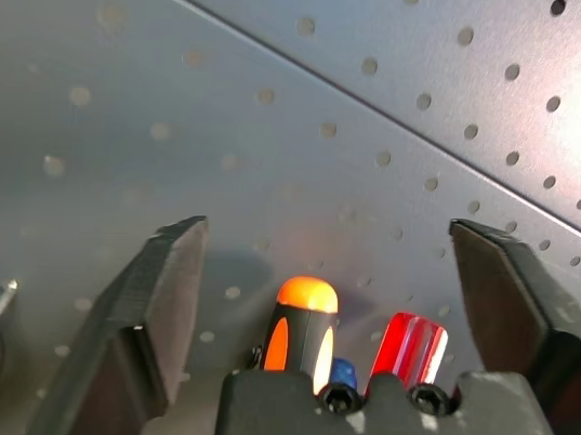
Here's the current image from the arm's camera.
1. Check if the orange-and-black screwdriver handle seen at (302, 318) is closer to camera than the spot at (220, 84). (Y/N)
N
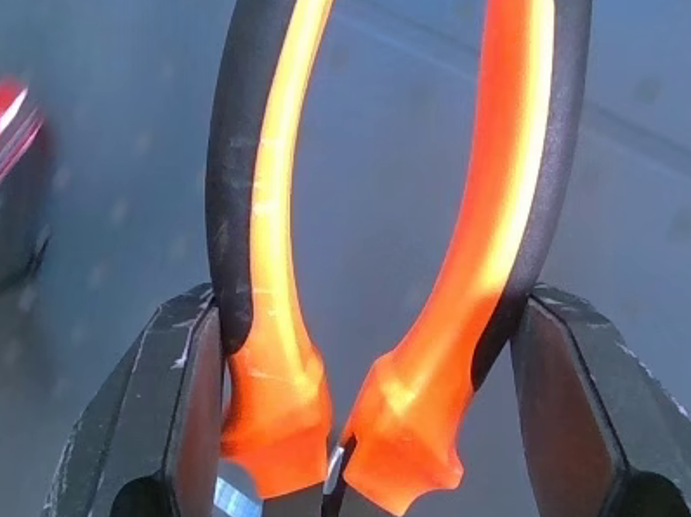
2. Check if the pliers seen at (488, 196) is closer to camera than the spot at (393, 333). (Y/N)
Y
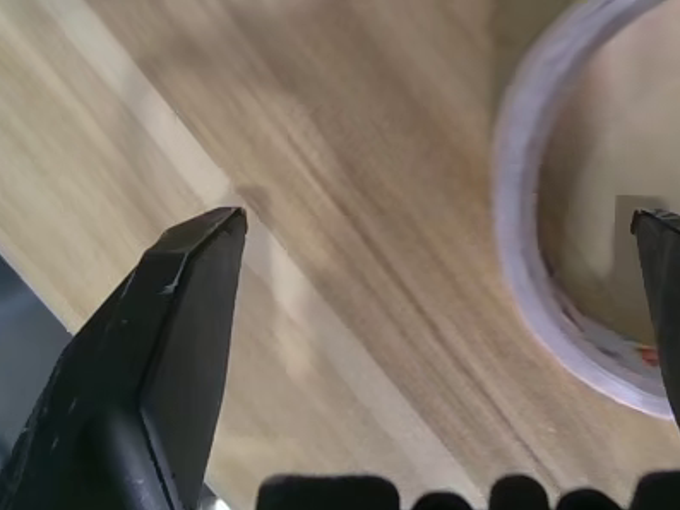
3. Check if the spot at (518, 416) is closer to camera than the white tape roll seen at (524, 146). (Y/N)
N
